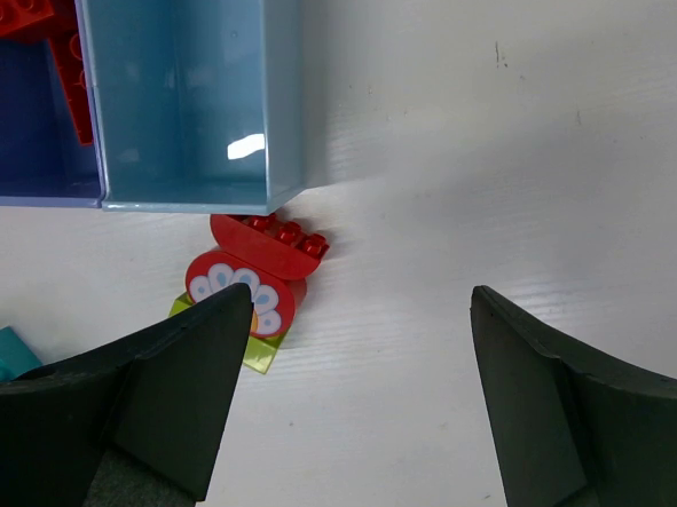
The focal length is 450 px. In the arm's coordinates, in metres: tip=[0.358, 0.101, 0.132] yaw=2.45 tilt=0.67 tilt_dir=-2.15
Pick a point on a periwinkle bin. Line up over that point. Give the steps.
Periwinkle bin: at (34, 149)
Where the gripper would land: (385, 229)
Offset right in the picture: about -0.189 m
Offset up in the picture: about 0.046 m
Picture right, in the arm's axes = (cos(yaw), sin(yaw)) = (cos(2.45), sin(2.45)) = (-0.770, 0.638)
Picture up, in the arm's axes = (-sin(yaw), cos(yaw)) = (-0.638, -0.770)
Move = offset right * picture right + offset up * picture up = -0.189 * (-0.770, 0.638) + 0.046 * (-0.638, -0.770) = (0.116, -0.156) m
Target = tip + move = (0.358, 0.101) + (0.116, -0.156) = (0.474, -0.055) m
Length of the move = sqrt(0.116^2 + (-0.156)^2) = 0.194 m
Lined up before moving (within 0.02 m)? 0.194 >= 0.02, so no
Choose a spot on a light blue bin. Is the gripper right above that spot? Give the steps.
Light blue bin: at (183, 80)
Where the gripper would land: (385, 229)
Offset right in the picture: about -0.112 m
Offset up in the picture: about 0.083 m
Picture right, in the arm's axes = (cos(yaw), sin(yaw)) = (cos(2.45), sin(2.45)) = (-0.770, 0.638)
Picture up, in the arm's axes = (-sin(yaw), cos(yaw)) = (-0.638, -0.770)
Move = offset right * picture right + offset up * picture up = -0.112 * (-0.770, 0.638) + 0.083 * (-0.638, -0.770) = (0.033, -0.135) m
Target = tip + move = (0.358, 0.101) + (0.033, -0.135) = (0.391, -0.034) m
Length of the move = sqrt(0.033^2 + (-0.135)^2) = 0.139 m
Lined up (within 0.02 m)? 0.139 >= 0.02, so no
